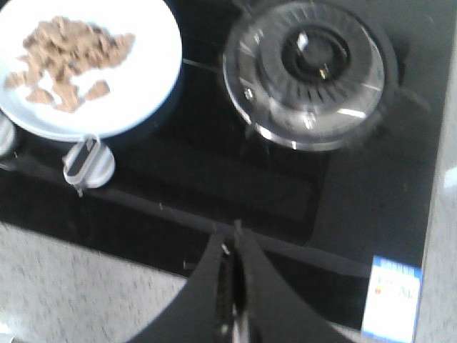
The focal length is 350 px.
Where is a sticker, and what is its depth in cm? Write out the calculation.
Pixel: (392, 296)
Edge pixels: (366, 296), (418, 305)
Span in pixels = √((418 − 366)² + (305 − 296)²) = 53 px
Physical span ≈ 4.7 cm
Distance from the camera = focal length × physical span ÷ span in pixels = 350 × 4.7 ÷ 53 = 31.0 cm
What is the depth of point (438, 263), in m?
0.333
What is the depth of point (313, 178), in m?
0.342
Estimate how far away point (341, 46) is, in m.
0.351
